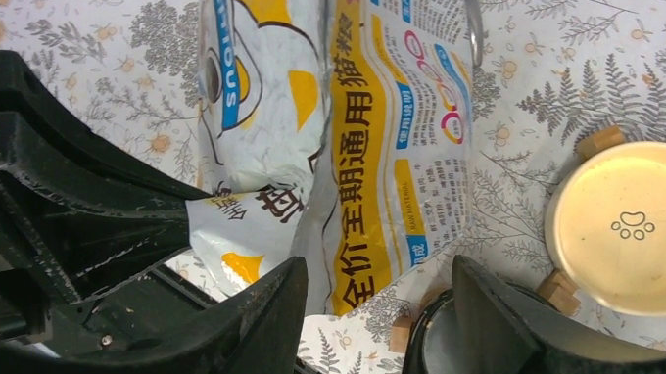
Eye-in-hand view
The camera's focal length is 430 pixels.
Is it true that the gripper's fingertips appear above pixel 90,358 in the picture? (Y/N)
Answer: Y.
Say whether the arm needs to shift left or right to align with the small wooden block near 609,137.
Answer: Right.
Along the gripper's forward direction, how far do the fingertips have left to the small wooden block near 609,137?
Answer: Roughly 16.4 centimeters.
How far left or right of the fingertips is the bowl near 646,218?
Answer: 20.7 centimeters to the right.
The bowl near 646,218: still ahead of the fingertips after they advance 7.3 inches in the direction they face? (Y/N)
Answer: N.
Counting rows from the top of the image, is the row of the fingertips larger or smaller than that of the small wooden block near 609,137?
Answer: Larger.
